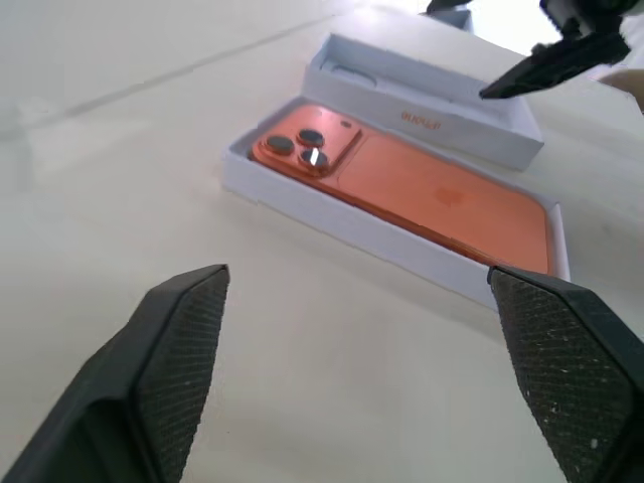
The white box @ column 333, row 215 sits 0.19 meters from the camera.
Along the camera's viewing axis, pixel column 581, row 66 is 0.23 meters out.
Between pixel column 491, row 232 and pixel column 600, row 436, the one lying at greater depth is pixel column 491, row 232.
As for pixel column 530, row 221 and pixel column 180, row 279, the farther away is pixel column 530, row 221.
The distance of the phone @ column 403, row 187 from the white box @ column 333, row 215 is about 0.04 meters.
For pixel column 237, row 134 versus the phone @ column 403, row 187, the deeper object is pixel column 237, row 134.
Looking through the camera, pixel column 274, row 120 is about 0.23 meters away.
